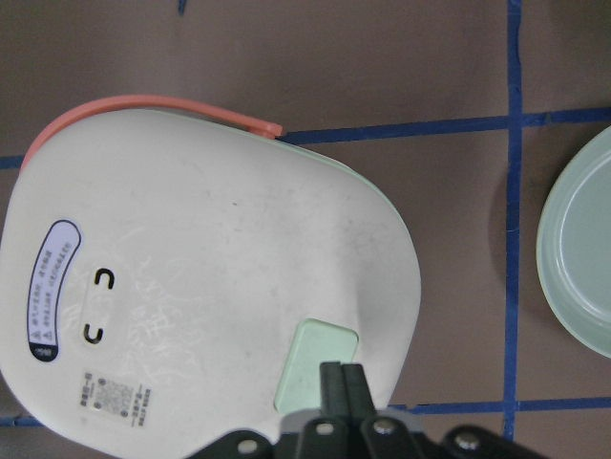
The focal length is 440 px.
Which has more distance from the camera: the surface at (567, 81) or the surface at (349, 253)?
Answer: Measured from the camera, the farther of the surface at (349, 253) and the surface at (567, 81) is the surface at (567, 81).
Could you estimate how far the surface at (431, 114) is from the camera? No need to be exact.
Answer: The depth of the surface at (431, 114) is 33 cm.
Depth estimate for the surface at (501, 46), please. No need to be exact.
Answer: From the viewpoint of this photo, the surface at (501, 46) is 32 cm away.
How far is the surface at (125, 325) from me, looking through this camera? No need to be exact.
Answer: From the lens, the surface at (125, 325) is about 18 cm away.
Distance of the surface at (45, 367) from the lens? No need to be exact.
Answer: The surface at (45, 367) is at a depth of 19 cm.
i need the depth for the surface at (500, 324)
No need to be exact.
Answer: The picture puts the surface at (500, 324) at a depth of 36 cm.
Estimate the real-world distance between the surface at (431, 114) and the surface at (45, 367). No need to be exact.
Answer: From the surface at (431, 114) to the surface at (45, 367) it is 29 cm.
